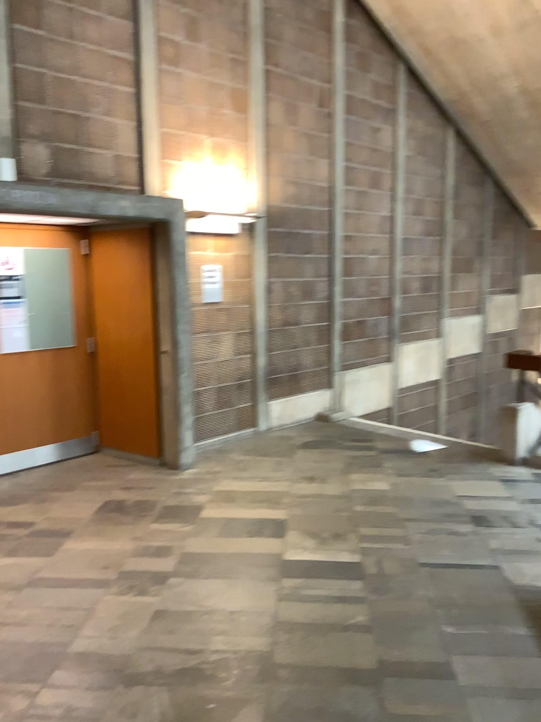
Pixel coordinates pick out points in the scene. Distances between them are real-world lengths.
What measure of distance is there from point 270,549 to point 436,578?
0.95 m

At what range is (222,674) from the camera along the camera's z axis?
2457 millimetres

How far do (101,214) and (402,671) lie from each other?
3443 millimetres

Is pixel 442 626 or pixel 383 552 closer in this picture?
pixel 442 626

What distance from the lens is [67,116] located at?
4.39 m

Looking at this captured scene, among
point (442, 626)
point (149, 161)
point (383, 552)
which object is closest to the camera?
point (442, 626)

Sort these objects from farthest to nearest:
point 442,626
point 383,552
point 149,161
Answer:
1. point 149,161
2. point 383,552
3. point 442,626

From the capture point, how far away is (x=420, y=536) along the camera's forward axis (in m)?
3.68

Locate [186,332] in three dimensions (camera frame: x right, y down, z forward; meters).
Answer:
(-0.69, -0.17, 4.95)

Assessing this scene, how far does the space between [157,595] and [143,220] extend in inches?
111

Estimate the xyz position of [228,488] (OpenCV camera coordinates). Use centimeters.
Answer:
(-31, 102, 454)

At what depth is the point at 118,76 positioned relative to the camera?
15.3 feet

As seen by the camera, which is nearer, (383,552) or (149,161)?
(383,552)

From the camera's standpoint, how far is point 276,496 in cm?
436

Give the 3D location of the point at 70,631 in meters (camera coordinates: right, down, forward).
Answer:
(-0.92, 1.28, 2.76)

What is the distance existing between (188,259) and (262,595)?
2839 mm

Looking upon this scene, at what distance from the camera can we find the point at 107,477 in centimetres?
486

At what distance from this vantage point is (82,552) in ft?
11.6

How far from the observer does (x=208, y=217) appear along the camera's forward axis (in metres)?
5.00

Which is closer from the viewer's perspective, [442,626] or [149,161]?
[442,626]

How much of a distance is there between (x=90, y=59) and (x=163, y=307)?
1.94 metres

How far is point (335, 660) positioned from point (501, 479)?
2.63 m

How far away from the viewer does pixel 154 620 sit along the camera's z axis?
9.27ft
